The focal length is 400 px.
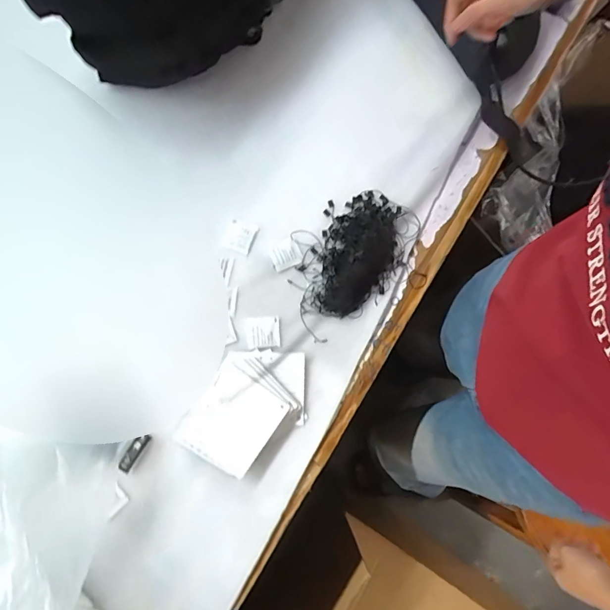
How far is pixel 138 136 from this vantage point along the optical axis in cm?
64.6

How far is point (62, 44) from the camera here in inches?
19.54

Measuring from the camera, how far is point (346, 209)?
0.55m

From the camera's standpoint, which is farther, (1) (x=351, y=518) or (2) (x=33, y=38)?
(1) (x=351, y=518)

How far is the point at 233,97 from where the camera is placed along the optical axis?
0.62m

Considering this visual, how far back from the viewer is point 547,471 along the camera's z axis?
0.35m

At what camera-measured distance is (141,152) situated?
2.218 ft

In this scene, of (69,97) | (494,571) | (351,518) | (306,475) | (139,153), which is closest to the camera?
(306,475)

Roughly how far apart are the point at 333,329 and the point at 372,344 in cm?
5.6

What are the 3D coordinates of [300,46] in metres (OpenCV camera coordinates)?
(-0.007, -0.403, 0.619)

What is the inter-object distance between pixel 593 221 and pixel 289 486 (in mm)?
419

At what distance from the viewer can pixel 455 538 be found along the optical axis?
3.766 ft

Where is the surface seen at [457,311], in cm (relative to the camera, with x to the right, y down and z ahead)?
(22.1, 0.9, 57.4)

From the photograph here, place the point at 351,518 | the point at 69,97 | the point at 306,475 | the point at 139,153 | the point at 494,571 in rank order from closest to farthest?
the point at 306,475 < the point at 69,97 < the point at 139,153 < the point at 351,518 < the point at 494,571

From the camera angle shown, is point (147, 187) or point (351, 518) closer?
point (147, 187)

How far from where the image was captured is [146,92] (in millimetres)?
569

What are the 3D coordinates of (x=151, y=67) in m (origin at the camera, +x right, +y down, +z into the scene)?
(-0.207, -0.321, 0.534)

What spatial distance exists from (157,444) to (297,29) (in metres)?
0.64

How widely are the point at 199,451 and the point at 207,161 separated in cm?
48.6

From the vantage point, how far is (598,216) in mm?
270

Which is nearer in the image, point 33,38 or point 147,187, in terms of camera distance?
point 33,38

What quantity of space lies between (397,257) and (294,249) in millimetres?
139

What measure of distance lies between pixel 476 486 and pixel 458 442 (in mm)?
72
